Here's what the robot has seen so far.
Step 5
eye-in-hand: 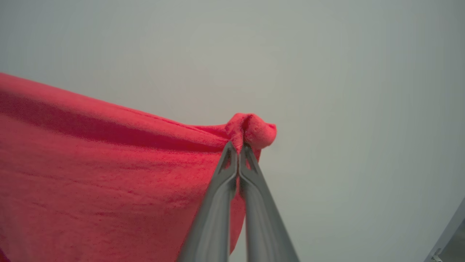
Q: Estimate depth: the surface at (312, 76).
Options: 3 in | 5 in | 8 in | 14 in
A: 14 in
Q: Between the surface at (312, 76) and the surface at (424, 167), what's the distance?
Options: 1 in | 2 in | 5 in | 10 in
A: 10 in
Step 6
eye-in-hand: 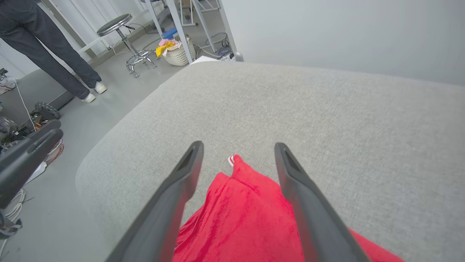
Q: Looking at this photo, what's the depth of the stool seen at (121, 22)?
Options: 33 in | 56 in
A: 56 in
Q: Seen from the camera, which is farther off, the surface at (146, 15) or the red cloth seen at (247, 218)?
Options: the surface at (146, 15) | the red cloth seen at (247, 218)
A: the surface at (146, 15)
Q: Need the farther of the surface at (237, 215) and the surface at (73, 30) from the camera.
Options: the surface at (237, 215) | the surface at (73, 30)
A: the surface at (73, 30)
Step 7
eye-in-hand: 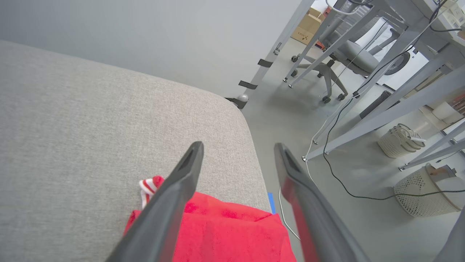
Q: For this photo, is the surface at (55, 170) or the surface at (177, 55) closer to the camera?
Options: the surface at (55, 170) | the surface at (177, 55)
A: the surface at (55, 170)
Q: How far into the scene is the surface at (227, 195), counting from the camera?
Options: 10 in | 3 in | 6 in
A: 10 in
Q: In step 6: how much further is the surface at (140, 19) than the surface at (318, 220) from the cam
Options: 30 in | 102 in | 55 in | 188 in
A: 102 in
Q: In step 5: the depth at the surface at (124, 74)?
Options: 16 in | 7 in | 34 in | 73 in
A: 16 in
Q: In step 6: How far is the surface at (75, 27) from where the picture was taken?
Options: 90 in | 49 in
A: 90 in
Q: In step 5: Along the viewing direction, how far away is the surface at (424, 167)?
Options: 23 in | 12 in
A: 12 in
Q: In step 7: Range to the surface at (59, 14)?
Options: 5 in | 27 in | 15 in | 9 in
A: 15 in
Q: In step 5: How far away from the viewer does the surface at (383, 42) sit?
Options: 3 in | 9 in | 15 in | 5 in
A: 15 in
